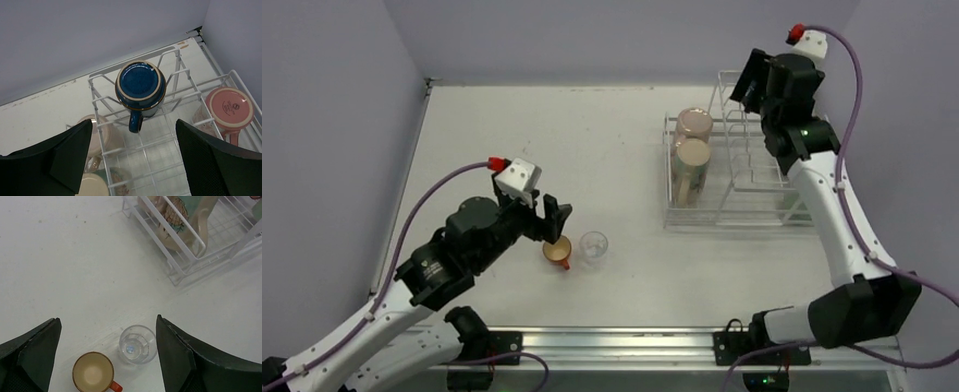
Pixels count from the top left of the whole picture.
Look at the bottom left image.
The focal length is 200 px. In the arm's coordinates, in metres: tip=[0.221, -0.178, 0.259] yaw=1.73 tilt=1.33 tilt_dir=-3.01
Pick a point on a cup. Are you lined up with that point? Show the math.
Cup: pixel (93, 374)
Where the gripper would land if it went straight down: (98, 371)
Error right in the picture ≈ -0.008 m
Error up in the picture ≈ -0.004 m
Picture right, in the arm's axes = (cos(yaw), sin(yaw)) = (cos(1.73), sin(1.73)) = (-0.159, 0.987)
Picture up, in the arm's axes = (-sin(yaw), cos(yaw)) = (-0.987, -0.159)
Move = error right × picture right + error up × picture up = -0.008 × (-0.159, 0.987) + (-0.004) × (-0.987, -0.159) = (0.005, -0.007) m
Target = tip + move = (0.221, -0.178) + (0.005, -0.007) = (0.226, -0.185) m
Length of the move = √(0.005² + (-0.007)²) = 0.009 m
Lined up (within 0.02 m)? 0.009 < 0.02, so yes
